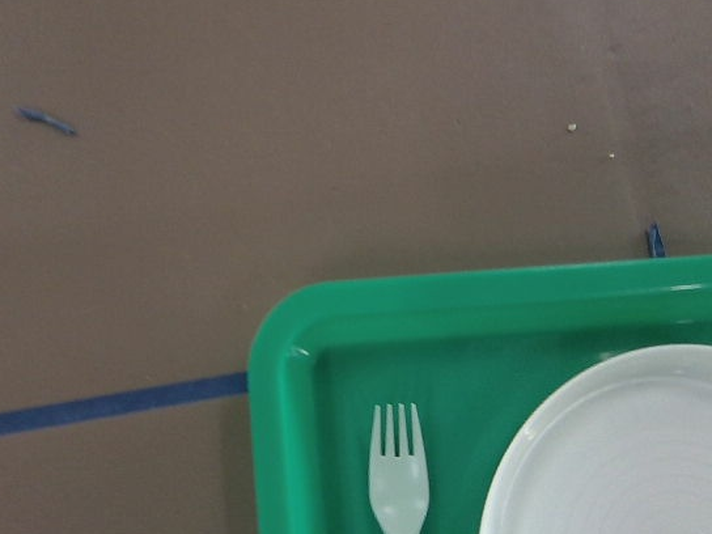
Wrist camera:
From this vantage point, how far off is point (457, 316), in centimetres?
26 centimetres
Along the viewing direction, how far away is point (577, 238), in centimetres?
29 centimetres
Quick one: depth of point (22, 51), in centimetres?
29 centimetres
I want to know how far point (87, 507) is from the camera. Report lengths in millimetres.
260 millimetres
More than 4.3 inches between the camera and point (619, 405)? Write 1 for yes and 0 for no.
1
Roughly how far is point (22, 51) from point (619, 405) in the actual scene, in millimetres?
323 millimetres
